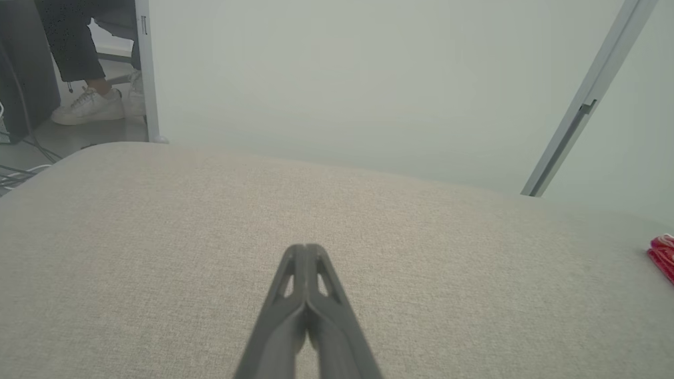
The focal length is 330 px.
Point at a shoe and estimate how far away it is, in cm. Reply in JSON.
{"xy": [93, 107], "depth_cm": 152.3}
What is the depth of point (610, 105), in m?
0.73
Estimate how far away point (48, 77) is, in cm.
135.3
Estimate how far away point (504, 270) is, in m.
0.34
